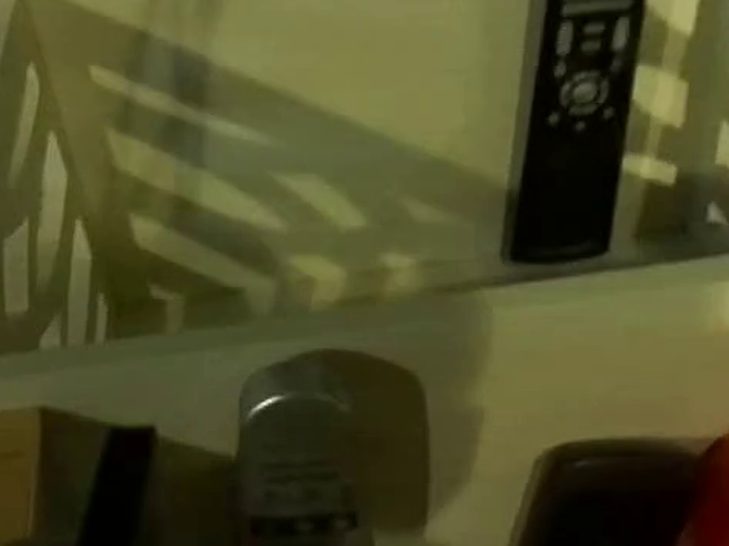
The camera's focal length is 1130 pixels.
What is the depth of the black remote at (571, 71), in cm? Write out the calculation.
Physical size ≈ 5.4 cm
Edge pixels: (536, 67), (632, 79)
Apparent size = √((632 − 536)² + (79 − 67)²) = 97 px
Depth = focal length × physical size / apparent size = 1130 × 5.4 / 97 = 62.9 cm
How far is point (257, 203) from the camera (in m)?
0.693
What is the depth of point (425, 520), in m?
0.411
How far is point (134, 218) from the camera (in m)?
0.697
